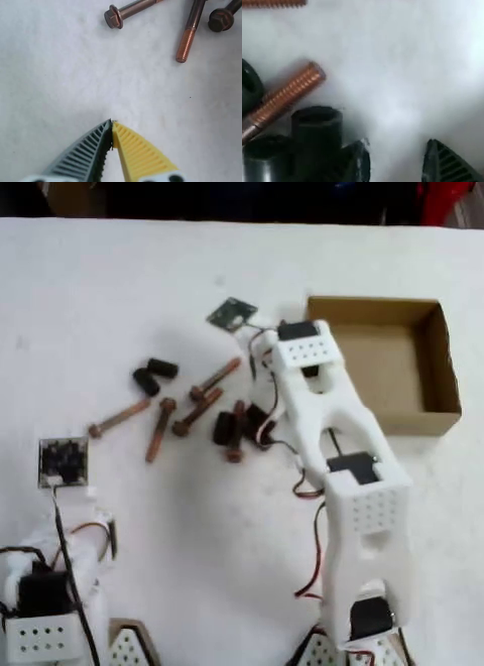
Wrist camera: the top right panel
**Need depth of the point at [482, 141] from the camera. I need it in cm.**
About 11.5 cm.

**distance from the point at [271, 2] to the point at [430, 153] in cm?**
About 7.5 cm.

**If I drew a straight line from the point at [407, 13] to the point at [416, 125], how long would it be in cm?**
About 4.1 cm.

